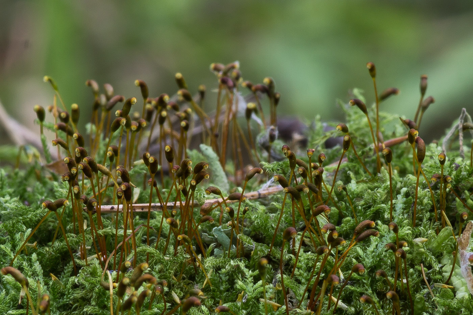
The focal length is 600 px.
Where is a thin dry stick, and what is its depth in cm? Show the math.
Position in the image: (195, 204)
Endpoints: (101, 211), (282, 190)
Apparent span = √((282 - 101)² + (211 - 190)²) = 182 px
Real span ≈ 3.8 cm
Distance from the camera = focal length × real span / apparent span = 600 × 3.8 / 182 = 12.5 cm
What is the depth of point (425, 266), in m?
0.114
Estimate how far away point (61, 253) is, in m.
0.120
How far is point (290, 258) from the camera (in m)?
0.117
